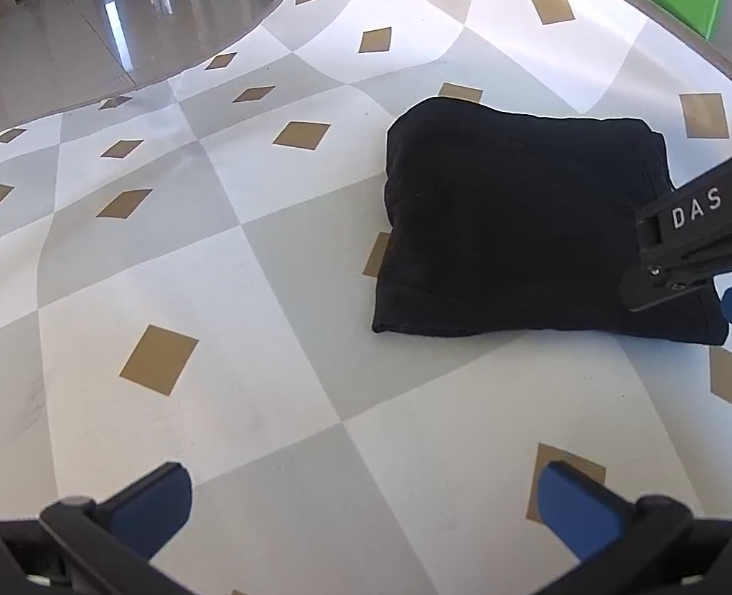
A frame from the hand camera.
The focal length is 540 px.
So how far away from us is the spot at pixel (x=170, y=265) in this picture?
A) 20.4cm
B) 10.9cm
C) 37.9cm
C
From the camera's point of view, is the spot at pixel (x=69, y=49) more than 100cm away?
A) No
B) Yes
B
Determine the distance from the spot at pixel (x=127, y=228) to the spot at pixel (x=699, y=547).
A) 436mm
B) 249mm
A
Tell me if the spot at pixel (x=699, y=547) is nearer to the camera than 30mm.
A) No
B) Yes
A
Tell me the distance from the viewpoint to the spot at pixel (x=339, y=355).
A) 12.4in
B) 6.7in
A
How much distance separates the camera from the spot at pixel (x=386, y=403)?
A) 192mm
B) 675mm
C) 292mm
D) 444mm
C
